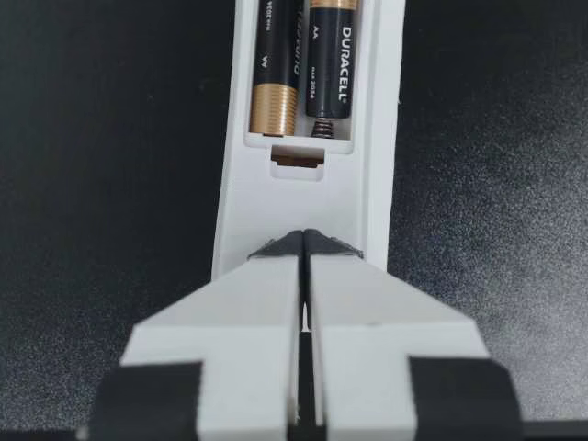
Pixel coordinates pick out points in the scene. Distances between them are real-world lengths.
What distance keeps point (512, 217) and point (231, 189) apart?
3.60 inches

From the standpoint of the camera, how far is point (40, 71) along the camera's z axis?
18.9cm

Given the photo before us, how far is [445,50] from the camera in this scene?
194 millimetres

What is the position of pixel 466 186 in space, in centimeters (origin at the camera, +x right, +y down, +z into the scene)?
(5.0, -1.0, 19.1)

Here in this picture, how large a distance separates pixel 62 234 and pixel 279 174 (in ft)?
0.242

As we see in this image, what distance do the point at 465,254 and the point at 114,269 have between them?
112 millimetres

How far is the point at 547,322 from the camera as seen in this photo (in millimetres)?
189

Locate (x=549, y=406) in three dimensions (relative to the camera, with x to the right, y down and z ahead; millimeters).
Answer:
(76, 61, 187)

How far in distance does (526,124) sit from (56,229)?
0.156m

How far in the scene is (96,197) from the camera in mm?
187

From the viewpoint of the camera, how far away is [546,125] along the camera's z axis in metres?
0.193

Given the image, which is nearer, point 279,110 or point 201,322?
point 201,322

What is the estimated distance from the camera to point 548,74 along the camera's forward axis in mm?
194

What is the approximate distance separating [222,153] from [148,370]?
133 mm

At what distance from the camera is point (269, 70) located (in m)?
0.171

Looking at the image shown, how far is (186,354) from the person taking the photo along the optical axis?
63mm

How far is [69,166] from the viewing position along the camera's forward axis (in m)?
0.188

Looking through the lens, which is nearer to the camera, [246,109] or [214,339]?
[214,339]

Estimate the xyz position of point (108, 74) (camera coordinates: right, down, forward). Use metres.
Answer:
(-0.066, -0.046, 0.190)
